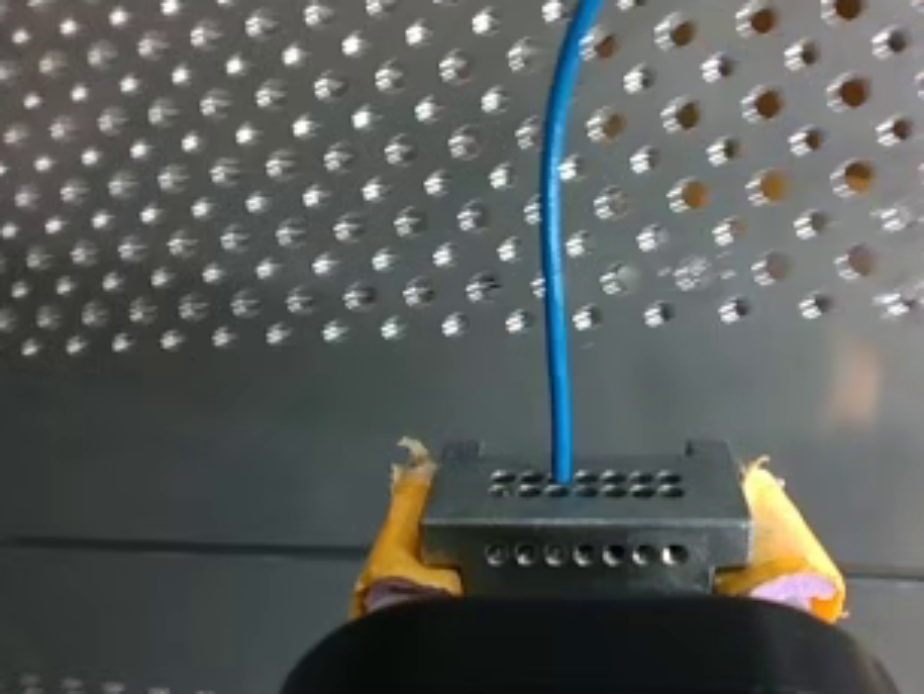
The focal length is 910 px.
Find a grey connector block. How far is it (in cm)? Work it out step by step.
Location: (631, 531)
Edge pixels: (425, 519), (749, 519)
Span in pixels = 749 − 425 = 324 px
Real span ≈ 3.8 cm
Distance = focal length × real span ÷ span in pixels = 910 × 3.8 ÷ 324 = 10.7 cm
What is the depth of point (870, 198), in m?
0.218
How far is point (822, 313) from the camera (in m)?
0.226
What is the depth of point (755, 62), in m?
0.222
